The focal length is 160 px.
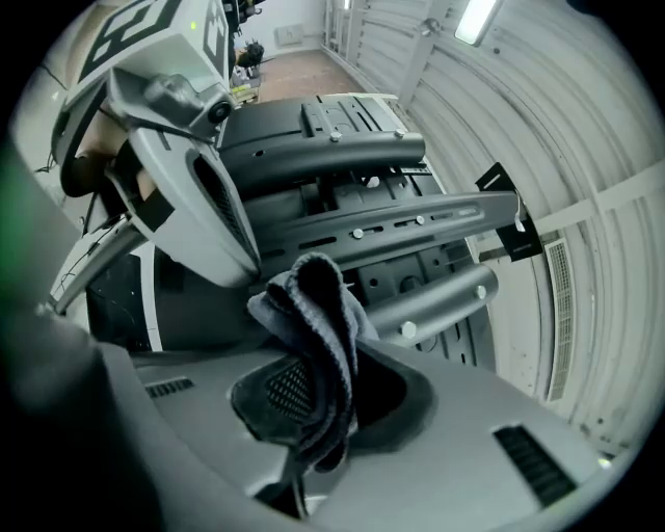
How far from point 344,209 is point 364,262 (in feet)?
0.229

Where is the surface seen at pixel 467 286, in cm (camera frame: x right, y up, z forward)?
(13.3, -2.4, 13.2)

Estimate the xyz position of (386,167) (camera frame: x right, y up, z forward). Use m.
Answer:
(0.076, 0.145, 0.211)

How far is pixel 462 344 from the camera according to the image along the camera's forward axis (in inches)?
6.32

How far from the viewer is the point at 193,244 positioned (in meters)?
0.060

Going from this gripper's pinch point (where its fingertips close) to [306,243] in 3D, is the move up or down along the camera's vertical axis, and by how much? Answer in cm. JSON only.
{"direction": "up", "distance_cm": 7.5}

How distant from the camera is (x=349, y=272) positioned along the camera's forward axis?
180 millimetres

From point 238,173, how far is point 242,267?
131mm

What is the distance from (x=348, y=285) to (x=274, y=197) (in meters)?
0.188

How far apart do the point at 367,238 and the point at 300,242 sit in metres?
0.077

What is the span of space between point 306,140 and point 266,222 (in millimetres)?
133

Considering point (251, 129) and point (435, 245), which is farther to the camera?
point (251, 129)

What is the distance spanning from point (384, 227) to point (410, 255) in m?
0.047

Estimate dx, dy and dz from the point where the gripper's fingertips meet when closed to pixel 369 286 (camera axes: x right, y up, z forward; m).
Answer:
(0.044, 0.027, 0.066)

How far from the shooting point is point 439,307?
126 mm

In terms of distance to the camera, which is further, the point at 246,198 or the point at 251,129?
the point at 251,129

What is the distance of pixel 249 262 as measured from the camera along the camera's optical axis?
8.9 cm

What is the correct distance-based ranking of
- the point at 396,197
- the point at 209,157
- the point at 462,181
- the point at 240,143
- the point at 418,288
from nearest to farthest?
the point at 209,157 → the point at 418,288 → the point at 396,197 → the point at 240,143 → the point at 462,181

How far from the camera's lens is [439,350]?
158 mm

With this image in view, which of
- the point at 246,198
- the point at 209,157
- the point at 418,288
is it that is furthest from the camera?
the point at 246,198

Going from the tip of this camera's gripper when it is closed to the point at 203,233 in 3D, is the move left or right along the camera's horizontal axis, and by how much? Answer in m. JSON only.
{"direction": "left", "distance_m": 0.054}

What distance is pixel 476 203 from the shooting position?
205 millimetres

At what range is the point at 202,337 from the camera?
0.175 m

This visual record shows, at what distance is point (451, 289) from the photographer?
0.436 feet

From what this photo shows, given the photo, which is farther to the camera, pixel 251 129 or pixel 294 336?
pixel 251 129

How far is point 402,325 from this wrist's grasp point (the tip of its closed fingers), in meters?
0.063

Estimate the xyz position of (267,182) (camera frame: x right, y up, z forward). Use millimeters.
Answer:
(-79, 94, 162)
